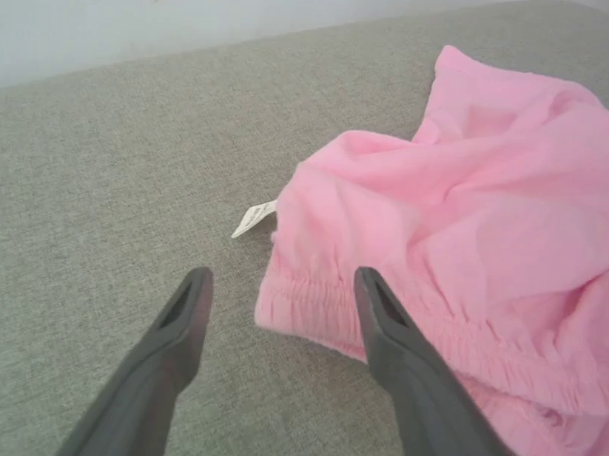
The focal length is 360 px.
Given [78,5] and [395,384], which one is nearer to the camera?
[395,384]

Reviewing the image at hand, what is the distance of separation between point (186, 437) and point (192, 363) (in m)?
0.063

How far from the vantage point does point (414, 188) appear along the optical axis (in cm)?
17.6

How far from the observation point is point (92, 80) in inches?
9.98

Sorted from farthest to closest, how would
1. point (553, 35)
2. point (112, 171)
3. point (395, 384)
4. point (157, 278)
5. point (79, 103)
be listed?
point (553, 35) → point (79, 103) → point (112, 171) → point (157, 278) → point (395, 384)

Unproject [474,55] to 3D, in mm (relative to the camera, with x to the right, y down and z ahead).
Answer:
(155, -157, 332)

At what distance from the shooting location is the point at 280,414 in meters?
0.133

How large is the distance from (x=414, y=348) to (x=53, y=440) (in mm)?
125

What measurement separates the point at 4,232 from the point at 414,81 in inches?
11.11

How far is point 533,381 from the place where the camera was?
13.5cm

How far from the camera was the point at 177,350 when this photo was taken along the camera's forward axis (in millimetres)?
75

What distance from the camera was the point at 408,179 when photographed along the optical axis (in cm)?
17.5

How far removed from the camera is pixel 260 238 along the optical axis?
0.580 ft

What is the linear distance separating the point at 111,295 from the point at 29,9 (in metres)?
0.327

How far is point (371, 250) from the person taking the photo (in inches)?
5.66

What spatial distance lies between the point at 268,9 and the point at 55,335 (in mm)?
402

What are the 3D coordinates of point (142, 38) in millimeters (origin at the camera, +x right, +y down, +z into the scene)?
(-171, -200, 378)

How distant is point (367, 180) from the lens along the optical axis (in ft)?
0.563

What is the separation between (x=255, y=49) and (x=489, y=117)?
0.188 m

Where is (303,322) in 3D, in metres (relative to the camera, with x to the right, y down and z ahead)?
(-0.001, 0.034, 0.130)

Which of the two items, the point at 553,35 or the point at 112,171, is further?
the point at 553,35

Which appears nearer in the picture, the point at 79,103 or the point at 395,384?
the point at 395,384

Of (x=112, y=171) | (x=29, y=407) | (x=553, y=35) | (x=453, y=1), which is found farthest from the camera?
(x=453, y=1)
